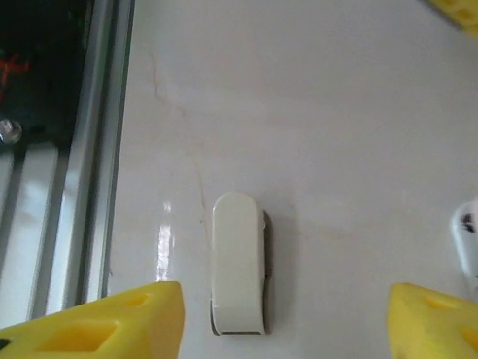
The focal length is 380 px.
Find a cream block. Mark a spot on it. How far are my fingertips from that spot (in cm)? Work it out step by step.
Where the fingertips would meet: at (285, 300), depth ≈ 9.4 cm
Cream block: at (238, 261), depth ≈ 17.8 cm
Forward = object depth - fingertip depth = 17.8 - 9.4 = 8.4 cm
Right of the fingertips ≈ -2.1 cm
Down from the fingertips ≈ 1.2 cm
Straight-line distance = √(forward² + right² + down²) = √(8.4² + (-2.1)² + 1.2²) = 8.7 cm
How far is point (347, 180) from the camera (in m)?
0.22
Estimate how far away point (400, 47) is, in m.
0.26
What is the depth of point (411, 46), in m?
0.26
